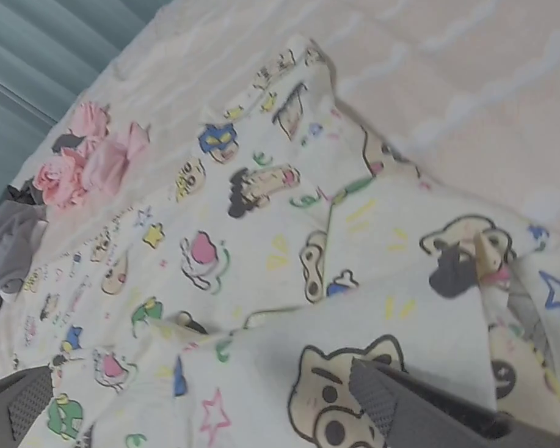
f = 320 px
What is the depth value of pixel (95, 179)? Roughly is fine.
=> 40 cm
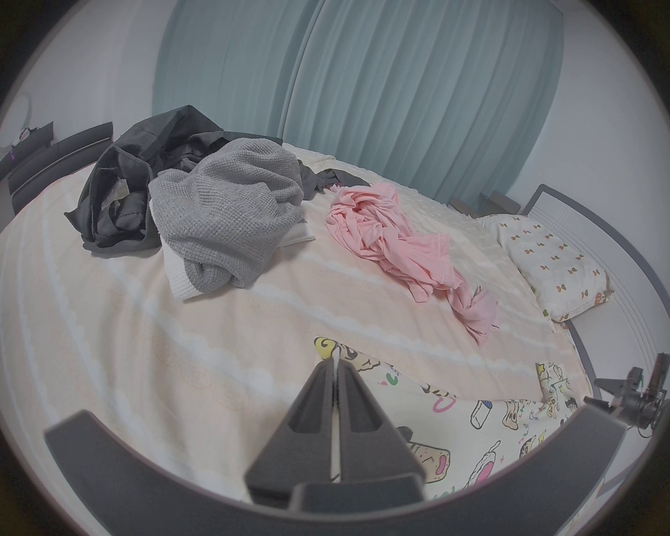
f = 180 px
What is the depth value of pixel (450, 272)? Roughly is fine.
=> 22 cm
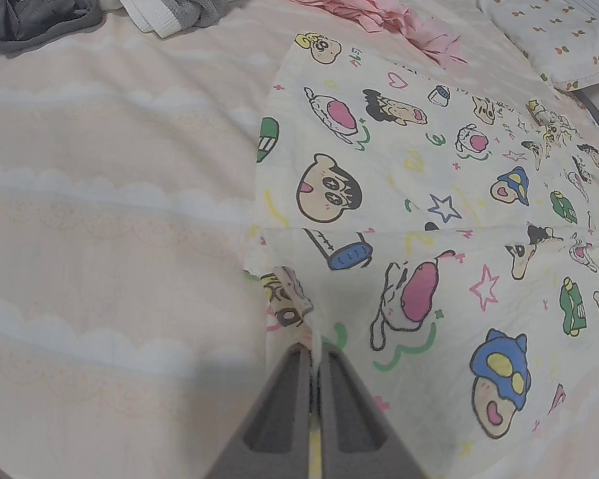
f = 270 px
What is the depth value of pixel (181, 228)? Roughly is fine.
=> 13 cm
